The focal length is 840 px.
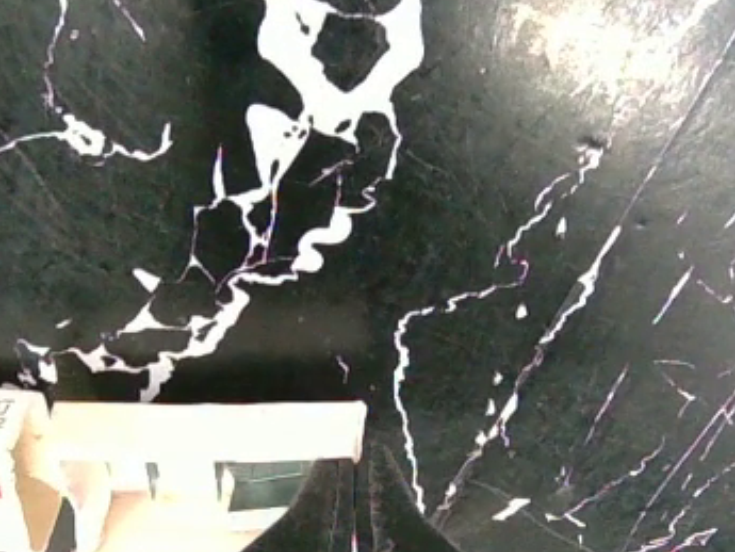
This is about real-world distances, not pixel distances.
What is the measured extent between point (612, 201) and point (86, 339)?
0.295ft

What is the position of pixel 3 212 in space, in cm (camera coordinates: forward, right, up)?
(12.9, -5.6, 1.0)

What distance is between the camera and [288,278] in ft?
0.447

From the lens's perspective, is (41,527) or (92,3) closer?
(92,3)

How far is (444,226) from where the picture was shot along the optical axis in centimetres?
13.1

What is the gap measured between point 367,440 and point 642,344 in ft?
0.174

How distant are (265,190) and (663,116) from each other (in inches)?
2.29

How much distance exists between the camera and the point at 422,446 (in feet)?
0.522

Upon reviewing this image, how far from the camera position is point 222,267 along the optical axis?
0.135 meters

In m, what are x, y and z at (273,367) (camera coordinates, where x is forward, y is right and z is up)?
(0.148, -0.017, -0.016)

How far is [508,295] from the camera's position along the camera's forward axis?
5.43 inches

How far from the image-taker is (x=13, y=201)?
0.421 ft

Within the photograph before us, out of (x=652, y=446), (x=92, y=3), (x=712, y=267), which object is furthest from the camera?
(x=652, y=446)

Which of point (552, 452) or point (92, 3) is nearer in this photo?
point (92, 3)

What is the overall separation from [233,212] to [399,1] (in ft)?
0.131

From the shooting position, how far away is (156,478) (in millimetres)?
148

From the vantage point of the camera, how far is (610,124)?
121 millimetres

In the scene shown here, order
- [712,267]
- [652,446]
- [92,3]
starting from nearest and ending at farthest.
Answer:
[92,3] → [712,267] → [652,446]

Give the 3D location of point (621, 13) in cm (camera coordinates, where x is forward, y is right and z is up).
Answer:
(11.1, 3.3, 3.4)

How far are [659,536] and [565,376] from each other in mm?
54

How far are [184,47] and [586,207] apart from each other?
6.3 centimetres

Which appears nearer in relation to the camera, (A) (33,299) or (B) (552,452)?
(A) (33,299)

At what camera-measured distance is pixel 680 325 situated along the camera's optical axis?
14.1 cm
